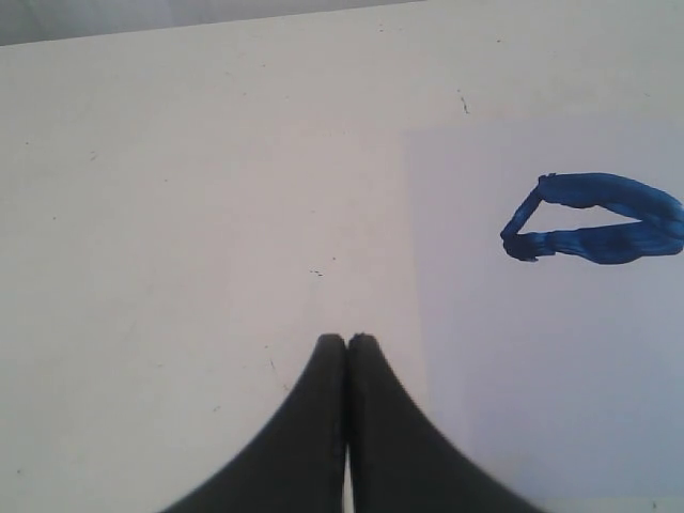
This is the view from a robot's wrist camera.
Which is the more faraway one, the point at (x=210, y=346) or the blue triangle @ (x=599, y=220)? Reply in plain English.
Answer: The blue triangle @ (x=599, y=220).
Estimate how far the paper @ (x=533, y=373) lies from the blue triangle @ (x=599, y=220) in the physical scene. Use cm. A rough figure will do. Reply in plain English.
Answer: roughly 13 cm
In this picture, how far from the camera is the point at (x=565, y=170) (cm)? A rough figure will do. Reply in plain English.
Answer: It's 39 cm away.
Please tell me the depth of the point at (x=376, y=285) as seen from the camera. Use cm. A rough figure will do. Reply in plain English.
Answer: The camera is 32 cm from the point at (x=376, y=285).
Measure the point at (x=80, y=436) to the point at (x=565, y=170), straight line. Use cm. A rough figure will do. Reply in plain English.
Answer: I'd say 35 cm.
